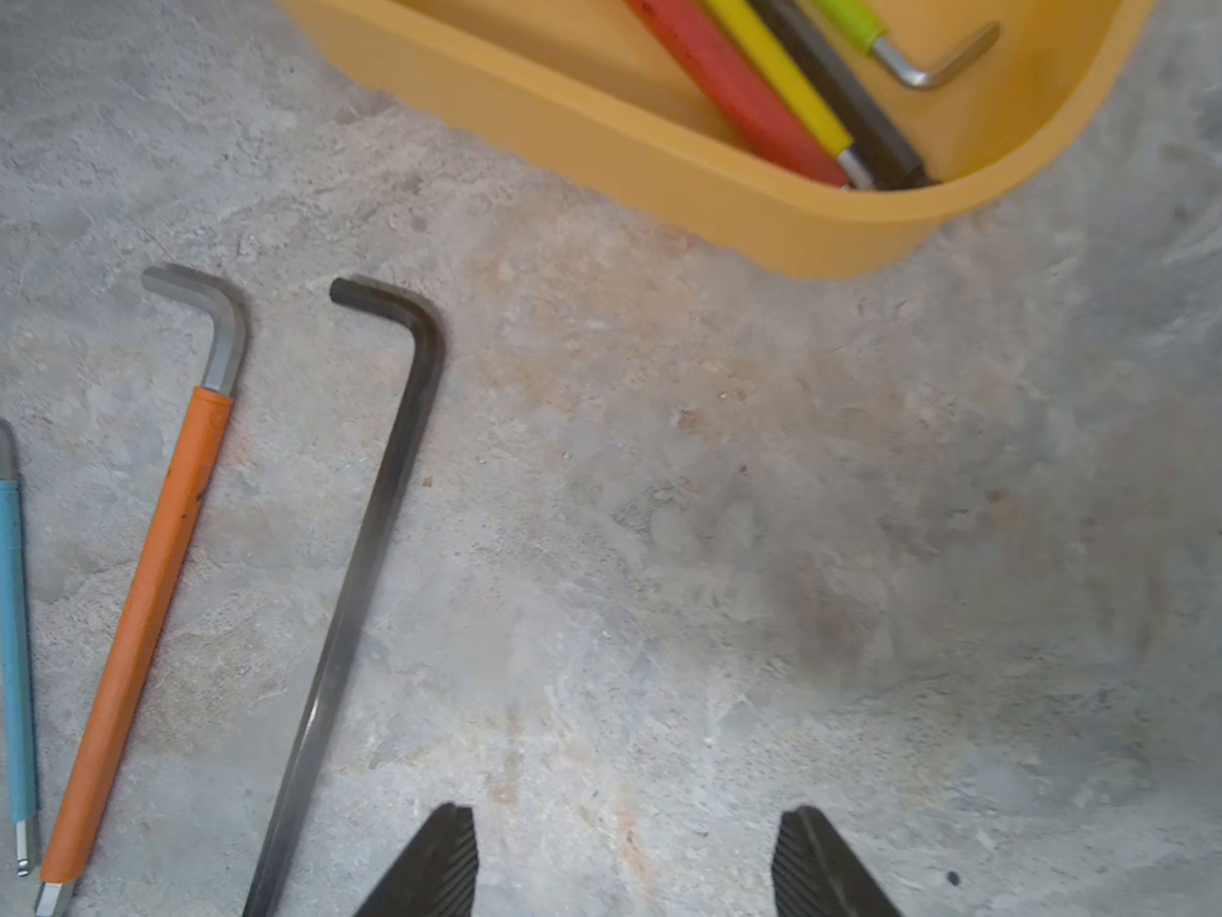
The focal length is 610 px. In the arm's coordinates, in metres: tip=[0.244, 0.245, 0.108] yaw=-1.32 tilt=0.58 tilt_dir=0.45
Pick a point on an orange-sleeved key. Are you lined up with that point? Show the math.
Orange-sleeved key: pixel (171, 280)
Where the gripper would land: (671, 685)
Error right in the picture ≈ -0.176 m
Error up in the picture ≈ 0.127 m
Picture right, in the arm's axes = (cos(yaw), sin(yaw)) = (cos(-1.32), sin(-1.32)) = (0.248, -0.969)
Picture up, in the arm's axes = (-sin(yaw), cos(yaw)) = (0.969, 0.248)
Move = error right × picture right + error up × picture up = -0.176 × (0.248, -0.969) + 0.127 × (0.969, 0.248) = (0.079, 0.202) m
New position = tip + move = (0.244, 0.245) + (0.079, 0.202) = (0.323, 0.447) m
Length of the move = √(0.079² + 0.202²) = 0.217 m
Lined up (within 0.02 m)? 0.217 ≥ 0.02, so no
